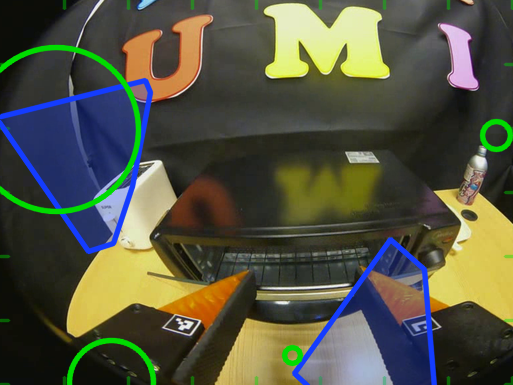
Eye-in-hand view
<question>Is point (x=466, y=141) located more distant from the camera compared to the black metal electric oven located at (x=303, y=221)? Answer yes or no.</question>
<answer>yes</answer>
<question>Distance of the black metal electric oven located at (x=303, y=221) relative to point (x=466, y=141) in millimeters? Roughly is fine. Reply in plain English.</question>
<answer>Around 691 mm, point to point.</answer>
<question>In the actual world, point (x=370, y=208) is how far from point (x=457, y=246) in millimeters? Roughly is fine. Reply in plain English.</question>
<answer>Close to 285 mm.</answer>
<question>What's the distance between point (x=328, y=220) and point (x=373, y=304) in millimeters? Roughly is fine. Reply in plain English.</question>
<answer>Roughly 90 mm in a straight line.</answer>
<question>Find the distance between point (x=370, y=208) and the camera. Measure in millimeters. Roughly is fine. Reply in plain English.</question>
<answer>It's roughly 170 mm from the lens.</answer>
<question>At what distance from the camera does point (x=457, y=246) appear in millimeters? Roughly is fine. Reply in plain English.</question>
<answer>About 245 mm from the camera.</answer>
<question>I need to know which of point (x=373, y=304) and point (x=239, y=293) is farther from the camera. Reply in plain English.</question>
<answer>Point (x=239, y=293), by depth.</answer>
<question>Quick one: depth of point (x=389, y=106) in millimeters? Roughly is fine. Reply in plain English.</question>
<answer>The depth is 415 mm.</answer>
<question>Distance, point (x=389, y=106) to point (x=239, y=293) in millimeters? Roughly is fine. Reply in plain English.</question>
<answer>549 mm or so.</answer>
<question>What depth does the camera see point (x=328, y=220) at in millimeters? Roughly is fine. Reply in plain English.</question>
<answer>It's roughly 168 mm from the lens.</answer>
